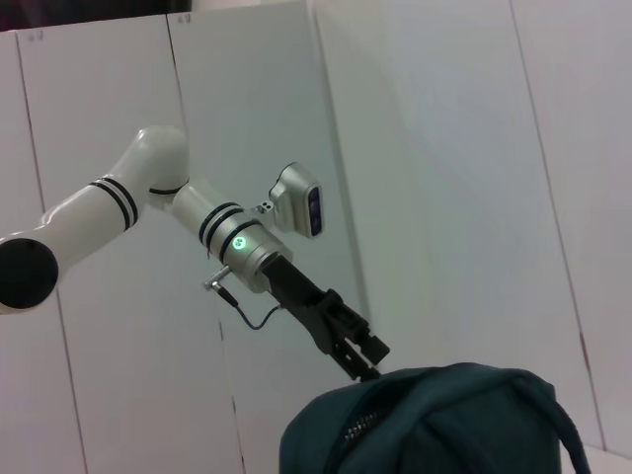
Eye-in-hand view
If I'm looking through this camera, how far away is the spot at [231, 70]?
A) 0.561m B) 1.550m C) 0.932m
B
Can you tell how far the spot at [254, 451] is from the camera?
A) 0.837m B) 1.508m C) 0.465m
B
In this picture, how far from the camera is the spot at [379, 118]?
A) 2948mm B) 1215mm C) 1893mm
B
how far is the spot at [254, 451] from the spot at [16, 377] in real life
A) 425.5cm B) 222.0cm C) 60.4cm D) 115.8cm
C
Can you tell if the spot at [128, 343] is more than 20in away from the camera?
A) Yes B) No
A
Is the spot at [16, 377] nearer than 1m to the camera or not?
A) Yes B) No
B
